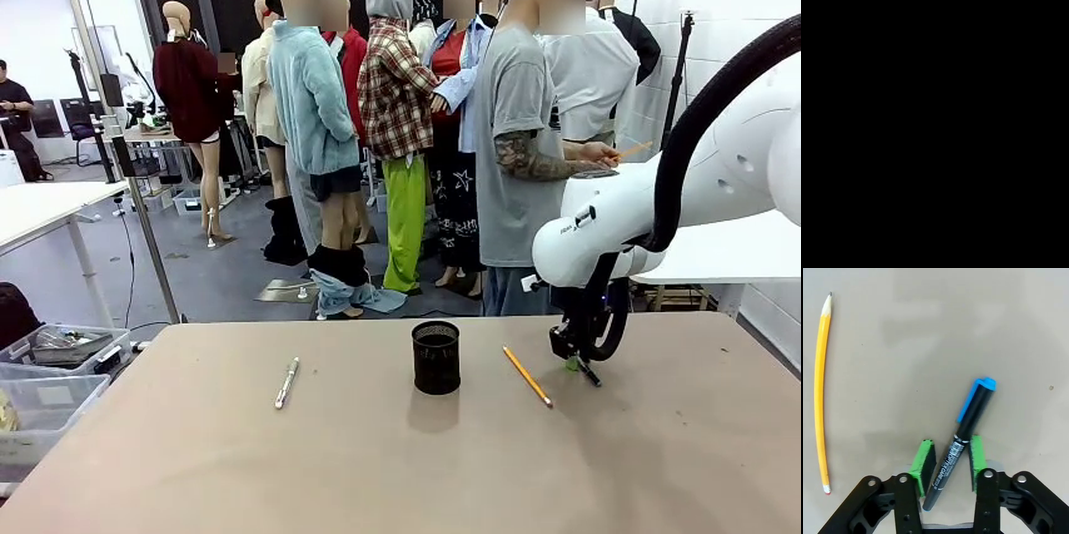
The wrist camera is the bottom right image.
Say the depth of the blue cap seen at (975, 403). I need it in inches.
5.0in

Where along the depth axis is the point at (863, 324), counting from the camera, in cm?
11.4cm

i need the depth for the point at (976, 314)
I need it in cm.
11.1cm

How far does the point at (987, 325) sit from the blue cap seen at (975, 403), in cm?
5.0cm

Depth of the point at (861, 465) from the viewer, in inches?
6.3in

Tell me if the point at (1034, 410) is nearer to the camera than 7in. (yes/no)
Yes

